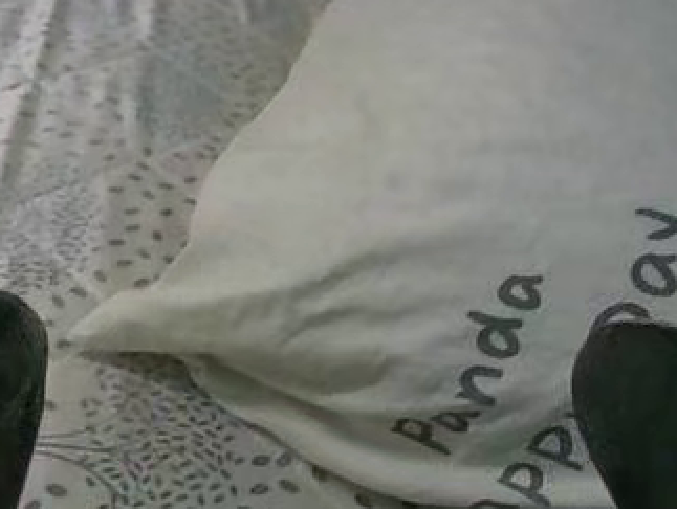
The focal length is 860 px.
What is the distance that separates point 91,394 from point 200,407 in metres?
0.048

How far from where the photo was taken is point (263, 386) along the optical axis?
1.162ft

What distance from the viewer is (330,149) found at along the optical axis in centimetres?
35.3

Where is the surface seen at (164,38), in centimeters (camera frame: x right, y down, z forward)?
(-12.6, -15.6, 61.6)

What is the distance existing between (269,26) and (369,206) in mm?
386

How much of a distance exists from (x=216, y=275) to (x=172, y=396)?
0.068 meters

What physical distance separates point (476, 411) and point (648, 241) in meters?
0.088

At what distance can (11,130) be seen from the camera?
1.595ft

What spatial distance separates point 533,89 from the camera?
1.188 ft

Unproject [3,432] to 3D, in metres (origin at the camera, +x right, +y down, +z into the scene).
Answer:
(-0.033, 0.018, 0.082)

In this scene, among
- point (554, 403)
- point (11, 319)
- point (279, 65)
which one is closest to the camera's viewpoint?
point (11, 319)

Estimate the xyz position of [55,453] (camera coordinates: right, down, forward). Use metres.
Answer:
(-0.114, 0.080, 0.332)

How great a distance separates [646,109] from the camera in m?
0.357

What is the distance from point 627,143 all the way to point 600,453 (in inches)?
10.40

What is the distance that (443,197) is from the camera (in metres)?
0.328

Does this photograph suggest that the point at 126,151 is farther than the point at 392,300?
Yes

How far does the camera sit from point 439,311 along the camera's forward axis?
1.035 ft

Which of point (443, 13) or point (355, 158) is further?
point (443, 13)

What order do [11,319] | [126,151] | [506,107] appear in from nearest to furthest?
[11,319] < [506,107] < [126,151]

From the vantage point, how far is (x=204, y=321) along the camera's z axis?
0.336 meters

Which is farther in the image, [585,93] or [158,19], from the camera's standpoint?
[158,19]

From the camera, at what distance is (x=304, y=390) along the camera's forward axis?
340 mm

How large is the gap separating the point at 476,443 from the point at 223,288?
0.113 m
